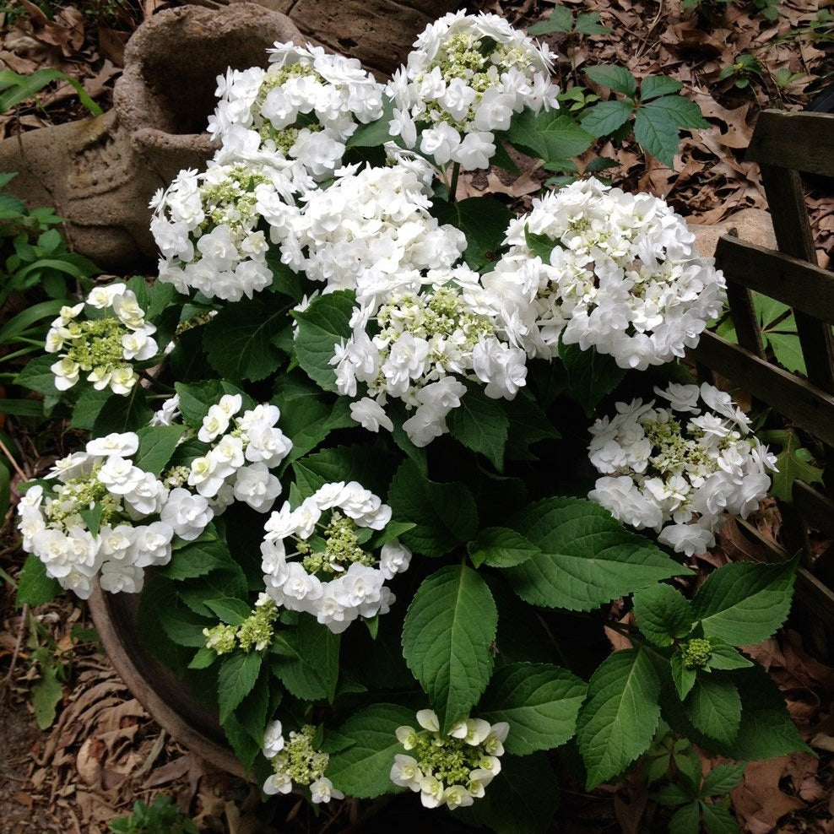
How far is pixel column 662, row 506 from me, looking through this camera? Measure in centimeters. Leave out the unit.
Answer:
87
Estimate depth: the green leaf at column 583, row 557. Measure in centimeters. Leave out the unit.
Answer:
85
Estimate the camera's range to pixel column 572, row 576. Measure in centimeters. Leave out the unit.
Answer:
84
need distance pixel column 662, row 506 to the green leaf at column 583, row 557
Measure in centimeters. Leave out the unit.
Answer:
7
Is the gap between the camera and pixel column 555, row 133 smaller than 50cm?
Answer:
no
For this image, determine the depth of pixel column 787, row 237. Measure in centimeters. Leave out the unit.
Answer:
100
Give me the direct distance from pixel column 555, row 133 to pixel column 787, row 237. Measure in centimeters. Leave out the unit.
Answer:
22
